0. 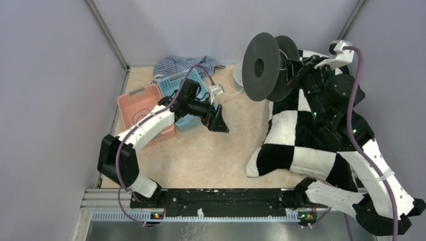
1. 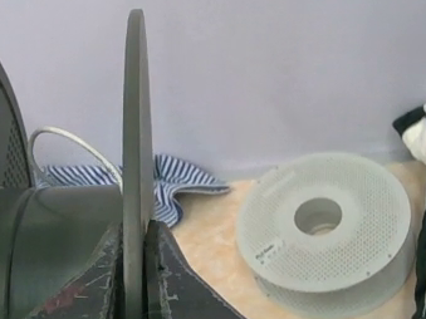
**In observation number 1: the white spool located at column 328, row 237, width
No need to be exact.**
approx. 19 cm

